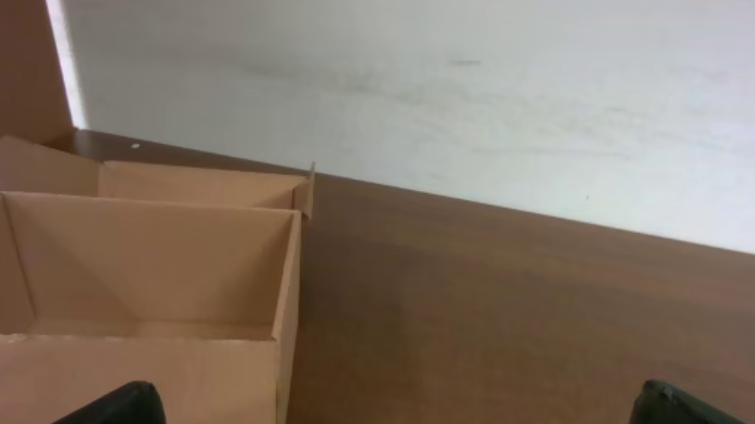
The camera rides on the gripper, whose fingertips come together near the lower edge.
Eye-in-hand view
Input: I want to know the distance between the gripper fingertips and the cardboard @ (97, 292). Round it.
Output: 33 centimetres
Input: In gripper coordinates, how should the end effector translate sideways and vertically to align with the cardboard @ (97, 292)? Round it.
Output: 22 centimetres left, 12 centimetres down
